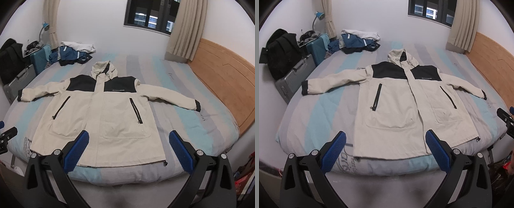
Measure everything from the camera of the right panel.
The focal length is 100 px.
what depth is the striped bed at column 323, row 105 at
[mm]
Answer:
422 mm.
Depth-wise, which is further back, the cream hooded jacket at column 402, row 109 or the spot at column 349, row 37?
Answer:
The spot at column 349, row 37.
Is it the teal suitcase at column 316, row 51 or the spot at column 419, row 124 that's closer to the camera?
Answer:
The spot at column 419, row 124.
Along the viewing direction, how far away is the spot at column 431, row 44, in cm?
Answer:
110.7 cm.
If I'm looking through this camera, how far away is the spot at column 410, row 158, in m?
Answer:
0.295 m.
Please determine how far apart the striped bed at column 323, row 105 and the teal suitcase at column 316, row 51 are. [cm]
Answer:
77.2 cm.
